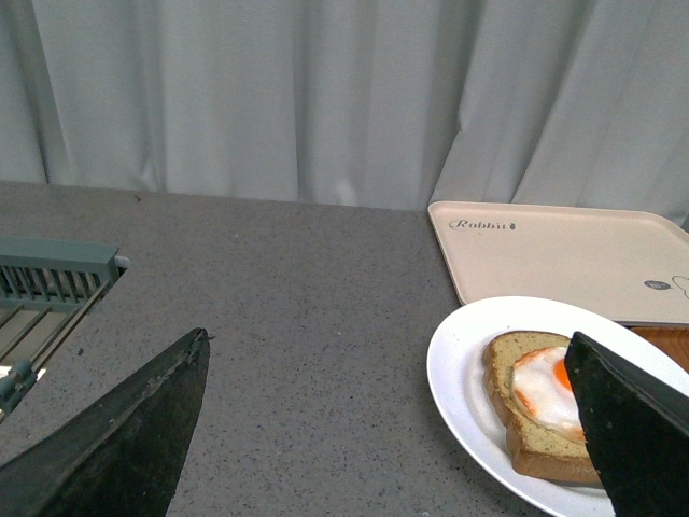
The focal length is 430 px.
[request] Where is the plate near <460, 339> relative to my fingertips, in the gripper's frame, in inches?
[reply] 3.8 inches to the right, 7.5 inches down, 9.0 inches forward.
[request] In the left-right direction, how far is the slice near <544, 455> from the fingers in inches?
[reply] 4.9 inches to the right.
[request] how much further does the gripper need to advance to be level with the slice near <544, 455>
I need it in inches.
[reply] 4.1 inches.
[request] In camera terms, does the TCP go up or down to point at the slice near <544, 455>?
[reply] Down.
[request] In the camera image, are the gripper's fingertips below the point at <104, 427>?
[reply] No.
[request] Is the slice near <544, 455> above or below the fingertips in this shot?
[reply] Below.
